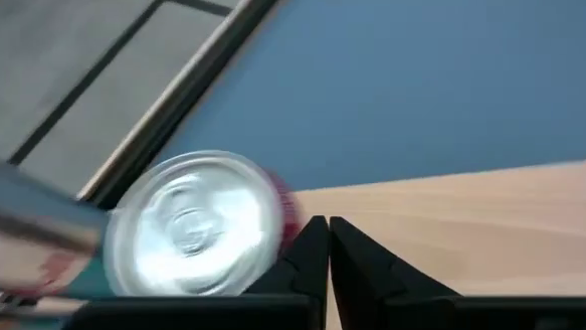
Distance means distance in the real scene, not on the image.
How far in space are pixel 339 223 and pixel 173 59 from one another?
158.2 centimetres

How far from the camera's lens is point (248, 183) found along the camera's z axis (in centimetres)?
12.4

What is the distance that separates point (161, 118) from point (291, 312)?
326mm

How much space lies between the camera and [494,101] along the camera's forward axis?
30.6 cm

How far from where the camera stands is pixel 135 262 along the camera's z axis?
0.390 ft

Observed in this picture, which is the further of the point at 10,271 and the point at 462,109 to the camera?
the point at 462,109

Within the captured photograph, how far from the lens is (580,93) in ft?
0.97

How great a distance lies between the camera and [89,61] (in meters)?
1.57

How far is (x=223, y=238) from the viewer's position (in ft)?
0.39

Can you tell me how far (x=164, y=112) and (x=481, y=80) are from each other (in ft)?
1.04

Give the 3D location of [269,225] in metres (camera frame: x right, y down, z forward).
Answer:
(-0.008, 0.022, 0.117)

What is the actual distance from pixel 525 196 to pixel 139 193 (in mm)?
236

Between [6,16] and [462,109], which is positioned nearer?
[462,109]

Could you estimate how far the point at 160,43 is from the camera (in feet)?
5.11

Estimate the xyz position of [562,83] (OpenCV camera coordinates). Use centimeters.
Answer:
(25.4, -7.7, 30.3)

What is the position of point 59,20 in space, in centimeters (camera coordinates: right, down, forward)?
(-125.3, -77.5, 176.1)

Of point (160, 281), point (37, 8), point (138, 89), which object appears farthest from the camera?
point (37, 8)

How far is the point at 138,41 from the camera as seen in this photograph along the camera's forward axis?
1589mm

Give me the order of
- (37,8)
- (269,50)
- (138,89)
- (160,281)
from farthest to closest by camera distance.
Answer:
(37,8) → (138,89) → (269,50) → (160,281)

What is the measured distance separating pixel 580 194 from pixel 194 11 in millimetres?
1750

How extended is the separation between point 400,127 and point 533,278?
0.16 meters

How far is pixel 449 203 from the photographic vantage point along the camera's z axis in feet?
0.73

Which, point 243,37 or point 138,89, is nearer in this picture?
point 243,37
